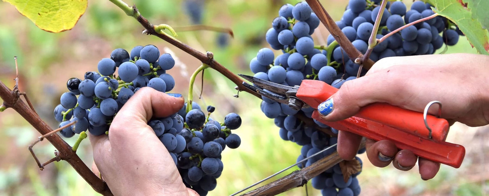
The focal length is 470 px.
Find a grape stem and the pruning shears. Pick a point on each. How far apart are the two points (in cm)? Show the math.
Grape stem: at (405, 26), depth: about 38.9 cm
Pruning shears: at (371, 119), depth: about 36.2 cm
Offset in the image plane: about 8.3 cm
Depth offset = 38.9 - 36.2 = 2.7 cm
Straight-line distance = sqrt(offset in the image plane^2 + depth offset^2) = sqrt(8.3^2 + 2.7^2) = 8.7 cm
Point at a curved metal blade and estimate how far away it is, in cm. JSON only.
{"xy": [268, 85], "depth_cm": 38.9}
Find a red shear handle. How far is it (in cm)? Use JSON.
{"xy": [400, 139], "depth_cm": 37.9}
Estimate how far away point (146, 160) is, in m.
0.337
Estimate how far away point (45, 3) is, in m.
0.356
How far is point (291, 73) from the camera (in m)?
0.418
